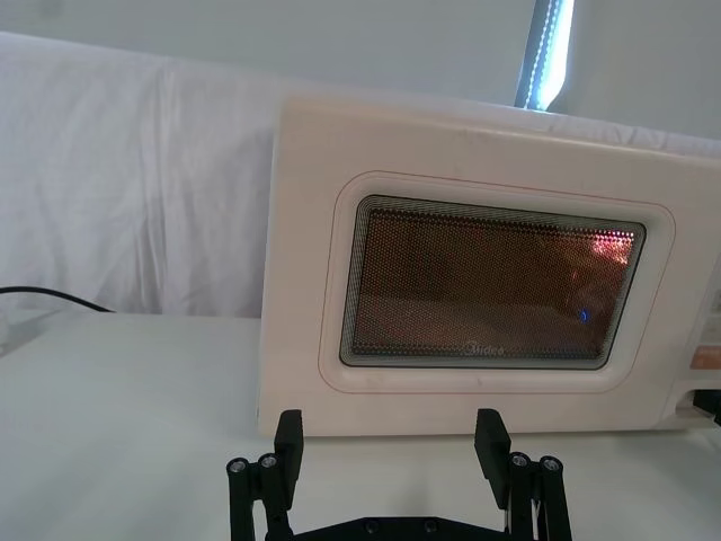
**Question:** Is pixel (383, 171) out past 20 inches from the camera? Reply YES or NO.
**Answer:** NO

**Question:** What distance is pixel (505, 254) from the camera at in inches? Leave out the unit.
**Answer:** 12.7

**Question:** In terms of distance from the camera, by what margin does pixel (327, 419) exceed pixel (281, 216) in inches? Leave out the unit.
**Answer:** 2.2

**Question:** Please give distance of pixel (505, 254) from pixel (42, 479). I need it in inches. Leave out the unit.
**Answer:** 13.6

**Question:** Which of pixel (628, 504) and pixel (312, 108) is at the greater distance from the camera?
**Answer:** pixel (628, 504)

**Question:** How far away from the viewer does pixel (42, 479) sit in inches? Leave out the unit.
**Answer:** 11.3

